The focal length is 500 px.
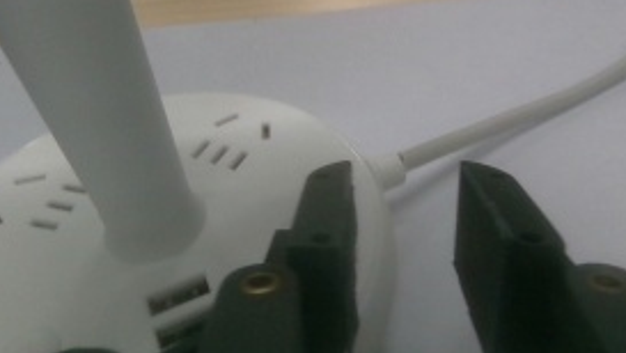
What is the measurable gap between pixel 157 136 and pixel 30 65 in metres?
0.025

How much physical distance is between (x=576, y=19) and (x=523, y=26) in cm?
2.9

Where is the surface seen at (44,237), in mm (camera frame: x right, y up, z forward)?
(-65, -15, 128)

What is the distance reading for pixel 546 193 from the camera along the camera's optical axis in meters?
0.164

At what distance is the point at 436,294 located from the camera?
0.462 ft

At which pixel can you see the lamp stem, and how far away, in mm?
[67, 46], 85 mm

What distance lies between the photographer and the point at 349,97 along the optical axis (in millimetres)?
208

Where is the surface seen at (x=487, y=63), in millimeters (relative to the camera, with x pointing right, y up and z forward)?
(79, 52, 220)

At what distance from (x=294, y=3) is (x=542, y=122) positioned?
180 mm

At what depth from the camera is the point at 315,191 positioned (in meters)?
0.094

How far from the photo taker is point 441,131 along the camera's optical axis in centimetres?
19.0

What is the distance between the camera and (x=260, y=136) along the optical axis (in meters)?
0.150

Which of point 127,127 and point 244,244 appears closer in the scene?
point 127,127

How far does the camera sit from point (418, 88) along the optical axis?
0.688ft

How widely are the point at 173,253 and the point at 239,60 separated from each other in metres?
0.133

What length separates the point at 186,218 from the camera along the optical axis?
0.120m

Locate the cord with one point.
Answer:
(560, 95)

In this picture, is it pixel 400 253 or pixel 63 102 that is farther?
pixel 400 253

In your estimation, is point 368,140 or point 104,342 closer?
point 104,342
